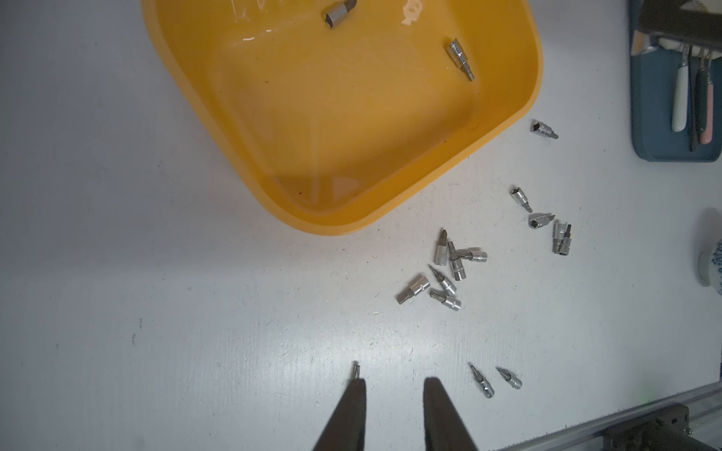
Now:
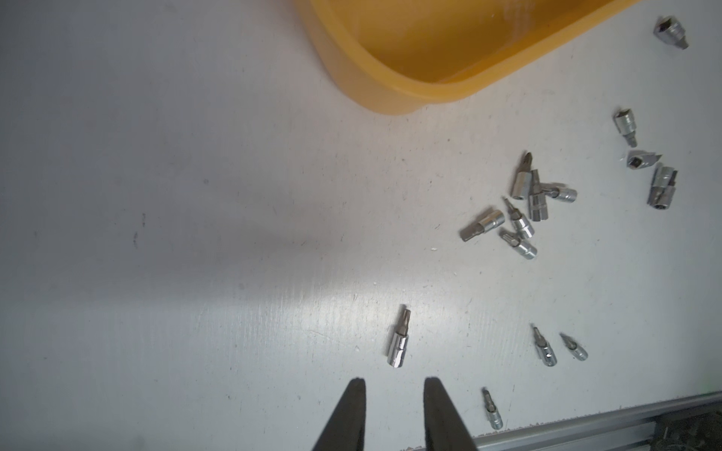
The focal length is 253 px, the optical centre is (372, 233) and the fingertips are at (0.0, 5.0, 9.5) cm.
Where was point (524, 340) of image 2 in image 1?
[465, 377]
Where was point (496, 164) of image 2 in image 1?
[420, 241]
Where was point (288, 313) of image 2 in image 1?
[257, 381]
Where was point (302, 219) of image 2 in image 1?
[266, 305]
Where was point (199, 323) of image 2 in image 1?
[183, 399]
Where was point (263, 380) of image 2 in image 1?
[237, 441]
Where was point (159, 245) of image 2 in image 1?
[151, 341]
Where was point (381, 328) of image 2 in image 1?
[337, 384]
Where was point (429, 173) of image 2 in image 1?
[365, 256]
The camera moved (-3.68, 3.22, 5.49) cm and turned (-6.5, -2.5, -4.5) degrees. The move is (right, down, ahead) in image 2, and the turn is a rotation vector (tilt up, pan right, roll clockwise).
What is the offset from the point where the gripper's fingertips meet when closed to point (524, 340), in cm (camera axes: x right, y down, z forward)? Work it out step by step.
In image 1: (465, 377)
Lens distortion: small
Corrected for the turn = (465, 377) rotated by (6.5, 2.5, 4.5) degrees = (462, 350)
Shift in x = 462 - 524 = -62 px
Pixels from centre = 462 - 372 = 90 px
Depth = (focal length · move right - pixels from centre · move ahead) / shift = (253 · (-3.68) - 90 · 5.49) / (-62) = (-931.04 - 494.1) / (-62) = -1425.14 / (-62) = 23.0 cm
Right of the camera ≈ 13.8 cm
Down from the camera ≈ 9.0 cm
From the fingertips = (right, down, depth) - fingertips = (13.8, 9.0, 23.0) - (0.0, 5.0, 9.5) = (13.8, 4.0, 13.5) cm
Would the fingertips close on that exact spot? no
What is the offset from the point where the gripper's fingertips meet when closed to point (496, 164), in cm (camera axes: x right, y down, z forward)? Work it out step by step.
In image 1: (420, 241)
Lens distortion: small
Corrected for the turn = (420, 241) rotated by (6.5, 2.5, 4.5) degrees = (432, 216)
Shift in x = 432 - 496 = -64 px
Pixels from centre = 432 - 372 = 60 px
Depth = (focal length · move right - pixels from centre · move ahead) / shift = (253 · (-3.68) - 60 · 5.49) / (-64) = (-931.04 - 329.4) / (-64) = -1260.44 / (-64) = 19.7 cm
Right of the camera ≈ 9.7 cm
Down from the camera ≈ -5.0 cm
From the fingertips = (right, down, depth) - fingertips = (9.7, -5.0, 19.7) - (0.0, 5.0, 9.5) = (9.7, -10.0, 10.2) cm
Would the fingertips close on that exact spot? no
